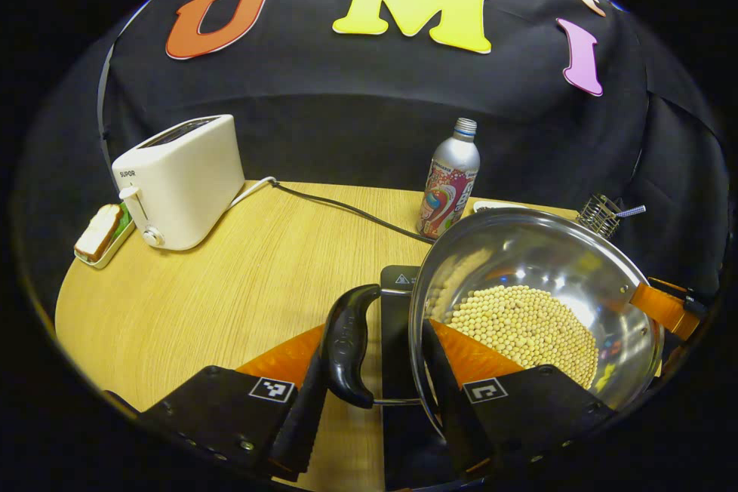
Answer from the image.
What distance separates the bottle at (449, 178) from the camera (centimetres)? Round it. Use a full sentence. Answer: The bottle at (449, 178) has a depth from the camera of 27 centimeters.
Quick one: depth of the steel pot at (532, 258) (centimetres)? Round it. Use a full sentence. Answer: The picture puts the steel pot at (532, 258) at a depth of 24 centimeters.
Ignore everything else; how wide is the bottle at (449, 178) (centimetres)? Round it. Tell me briefly. Answer: The true width of the bottle at (449, 178) is 6 centimeters.
